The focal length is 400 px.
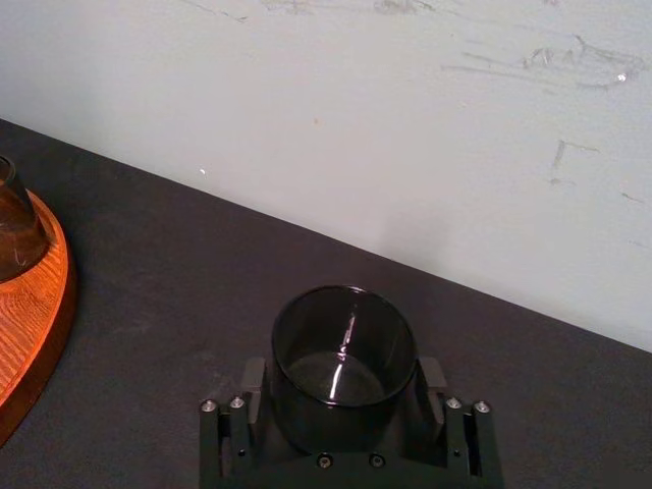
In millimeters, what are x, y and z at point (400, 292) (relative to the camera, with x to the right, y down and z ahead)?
(55, 32, 305)

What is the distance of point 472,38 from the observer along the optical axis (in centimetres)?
22.8

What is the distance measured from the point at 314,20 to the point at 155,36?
132 millimetres

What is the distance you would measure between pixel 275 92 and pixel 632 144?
230 millimetres

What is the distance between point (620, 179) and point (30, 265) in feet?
1.270

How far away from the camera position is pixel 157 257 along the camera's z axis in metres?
0.302

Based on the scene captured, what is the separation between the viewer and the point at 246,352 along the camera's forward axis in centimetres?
24.7

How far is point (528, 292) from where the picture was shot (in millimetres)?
312

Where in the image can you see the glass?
[341,351]

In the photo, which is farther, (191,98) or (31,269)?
(191,98)

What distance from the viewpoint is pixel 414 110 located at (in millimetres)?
264

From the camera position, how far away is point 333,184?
321 millimetres

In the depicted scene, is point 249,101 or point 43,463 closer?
point 43,463

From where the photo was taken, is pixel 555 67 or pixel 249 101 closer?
pixel 555 67

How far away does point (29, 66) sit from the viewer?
371 millimetres

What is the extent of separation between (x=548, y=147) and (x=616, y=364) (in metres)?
0.161

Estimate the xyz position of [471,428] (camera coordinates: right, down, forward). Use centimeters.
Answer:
(5.4, 6.7, 14.9)

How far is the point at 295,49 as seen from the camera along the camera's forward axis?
0.882 ft
